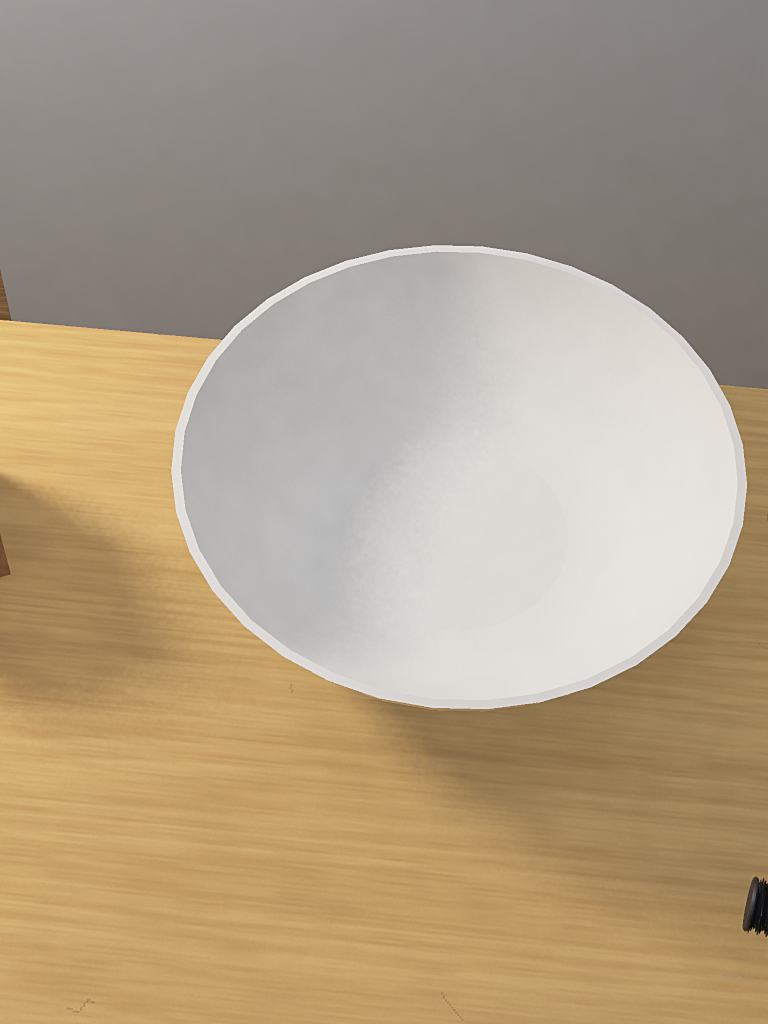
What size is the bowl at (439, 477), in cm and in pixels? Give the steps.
True size ≈ 18.4 cm
Edges: (171, 471), (746, 485)
Size in the image = √((746 − 171)² + (485 − 471)²) = 575 px
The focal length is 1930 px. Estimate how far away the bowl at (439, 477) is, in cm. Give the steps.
Depth = focal length × true size / size in the image = 1930 × 18.4 / 575 = 61.8 cm
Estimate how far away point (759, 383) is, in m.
1.25
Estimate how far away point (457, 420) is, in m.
0.68
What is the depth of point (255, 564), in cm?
63.1
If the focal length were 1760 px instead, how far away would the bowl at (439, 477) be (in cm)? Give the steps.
Depth = focal length × true size / size in the image = 1760 × 18.4 / 575 = 56.3 cm
